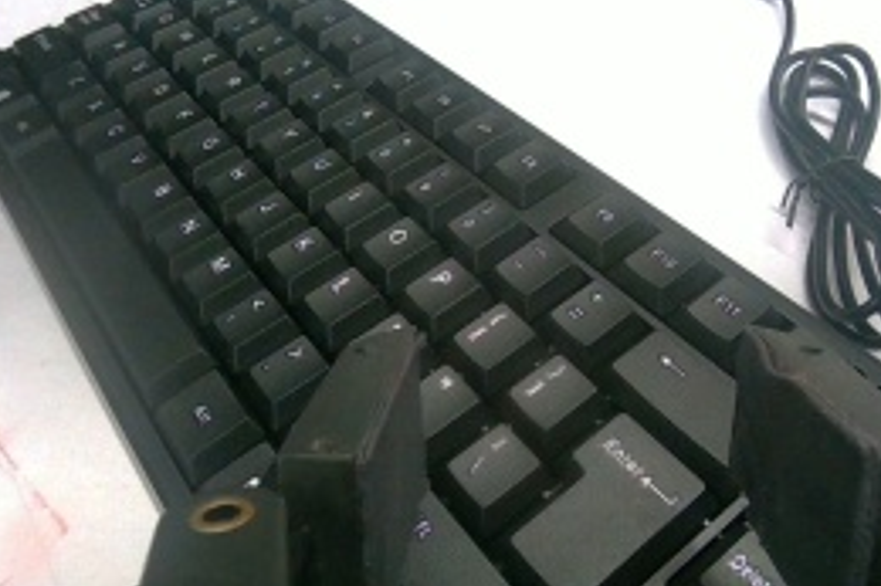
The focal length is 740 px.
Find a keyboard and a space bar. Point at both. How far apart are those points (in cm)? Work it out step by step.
Keyboard: at (279, 194), depth ≈ 19.1 cm
Space bar: at (154, 340), depth ≈ 16.8 cm
Gap across the image ≈ 4.4 cm
Depth gap = 19.1 - 16.8 = 2.3 cm
Total distance = sqrt(gap across the image^2 + depth gap^2) = sqrt(4.4^2 + 2.3^2) = 5.0 cm
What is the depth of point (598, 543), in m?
0.127
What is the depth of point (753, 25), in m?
0.260
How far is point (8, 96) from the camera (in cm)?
23.9
